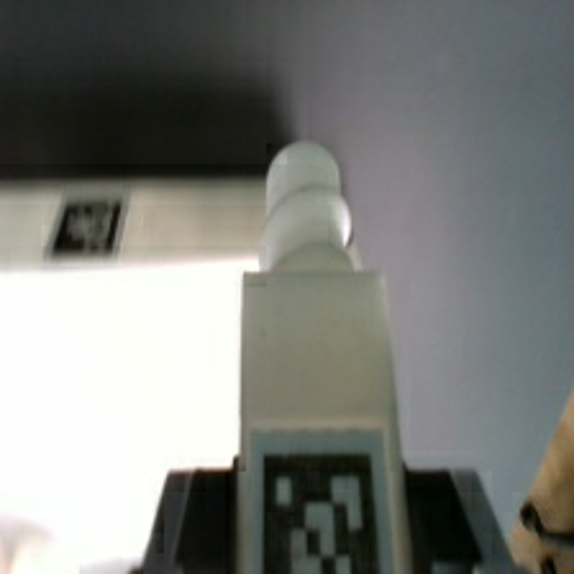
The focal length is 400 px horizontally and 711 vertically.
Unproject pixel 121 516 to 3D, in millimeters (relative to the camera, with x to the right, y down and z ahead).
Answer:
(-95, 74, 228)

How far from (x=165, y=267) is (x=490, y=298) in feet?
0.530

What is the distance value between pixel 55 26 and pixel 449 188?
15.8cm

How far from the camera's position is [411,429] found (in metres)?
0.239

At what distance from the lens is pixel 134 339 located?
185 mm

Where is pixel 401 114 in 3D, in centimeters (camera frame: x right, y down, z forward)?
(4.5, -3.8, 16.5)

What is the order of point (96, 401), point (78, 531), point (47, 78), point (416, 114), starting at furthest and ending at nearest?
point (78, 531), point (96, 401), point (416, 114), point (47, 78)

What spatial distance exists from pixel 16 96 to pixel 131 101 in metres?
0.039

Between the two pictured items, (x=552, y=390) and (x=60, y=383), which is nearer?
(x=60, y=383)

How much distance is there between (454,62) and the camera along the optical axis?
16.0cm

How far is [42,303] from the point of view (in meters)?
0.170

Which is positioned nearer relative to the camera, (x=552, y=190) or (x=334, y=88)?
(x=334, y=88)

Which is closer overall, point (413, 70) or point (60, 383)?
point (413, 70)

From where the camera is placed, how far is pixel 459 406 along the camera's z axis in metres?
0.237

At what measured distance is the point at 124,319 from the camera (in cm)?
18.1

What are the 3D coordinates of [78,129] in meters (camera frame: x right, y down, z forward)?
(-0.078, -0.032, 0.149)

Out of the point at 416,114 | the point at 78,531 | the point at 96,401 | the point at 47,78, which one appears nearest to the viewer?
the point at 47,78

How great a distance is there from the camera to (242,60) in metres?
0.148

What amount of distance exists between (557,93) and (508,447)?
13.9cm

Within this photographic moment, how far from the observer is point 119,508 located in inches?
8.90

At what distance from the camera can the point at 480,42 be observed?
158mm

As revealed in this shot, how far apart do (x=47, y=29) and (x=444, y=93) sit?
14.6 centimetres

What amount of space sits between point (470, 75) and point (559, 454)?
1.559 m
